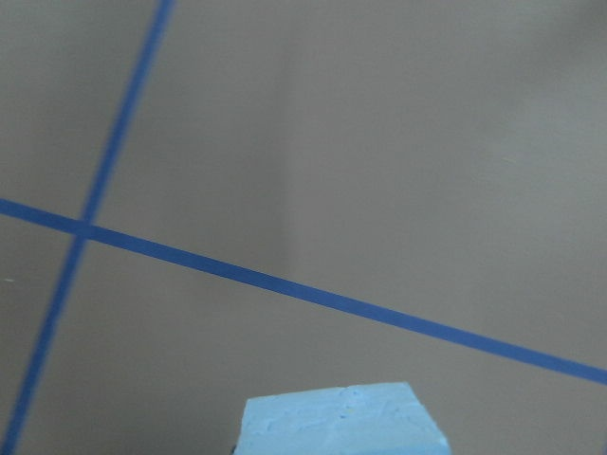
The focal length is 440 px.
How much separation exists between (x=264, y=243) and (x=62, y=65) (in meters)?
0.18

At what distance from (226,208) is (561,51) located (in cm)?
24.6

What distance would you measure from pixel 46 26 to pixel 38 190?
108mm

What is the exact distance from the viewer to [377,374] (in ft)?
0.93

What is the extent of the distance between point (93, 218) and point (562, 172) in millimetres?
308

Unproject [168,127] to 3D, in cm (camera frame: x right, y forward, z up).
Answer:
(-8.8, 28.7, 6.6)

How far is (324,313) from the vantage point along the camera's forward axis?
0.935 feet

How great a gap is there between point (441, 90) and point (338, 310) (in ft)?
0.52

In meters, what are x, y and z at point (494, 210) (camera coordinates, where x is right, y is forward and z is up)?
(0.125, 0.288, 0.012)

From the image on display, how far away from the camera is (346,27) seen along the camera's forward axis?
29.0cm

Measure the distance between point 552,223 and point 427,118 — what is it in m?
0.11

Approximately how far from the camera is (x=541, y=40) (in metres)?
0.29

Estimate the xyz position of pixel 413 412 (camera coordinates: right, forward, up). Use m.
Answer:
(0.035, 0.140, -0.058)

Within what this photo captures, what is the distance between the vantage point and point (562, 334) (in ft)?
0.94

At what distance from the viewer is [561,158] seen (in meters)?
0.29

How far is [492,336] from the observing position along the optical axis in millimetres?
286

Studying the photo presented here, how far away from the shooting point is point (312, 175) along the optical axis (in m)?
0.29

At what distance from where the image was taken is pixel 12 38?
0.29 metres
